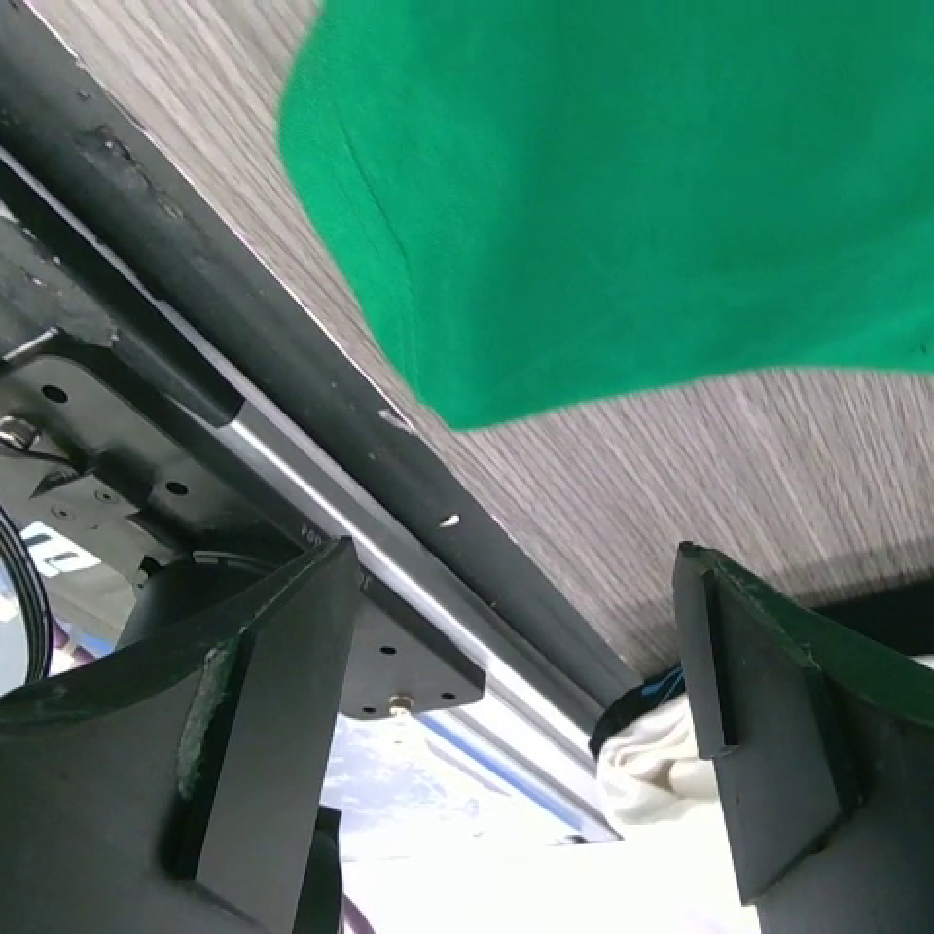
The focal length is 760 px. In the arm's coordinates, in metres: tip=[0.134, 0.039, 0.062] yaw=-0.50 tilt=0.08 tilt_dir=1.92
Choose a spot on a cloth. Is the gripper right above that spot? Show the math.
Cloth: at (571, 203)
Going straight down, the gripper lands at: (534, 373)
Gap right in the image ≈ 0.007 m
Gap up in the image ≈ 0.056 m
Image right, in the arm's axes = (cos(yaw), sin(yaw)) = (cos(-0.50), sin(-0.50)) = (0.878, -0.479)
Image up, in the arm's axes = (-sin(yaw), cos(yaw)) = (0.479, 0.878)
Move = gap right * image right + gap up * image up = 0.007 * (0.878, -0.479) + 0.056 * (0.479, 0.878) = (0.033, 0.046) m
Goal = tip + move = (0.134, 0.039) + (0.033, 0.046) = (0.167, 0.085) m
Distance to move = sqrt(0.033^2 + 0.046^2) = 0.057 m
Lined up (within 0.02 m)? 0.057 >= 0.02, so no
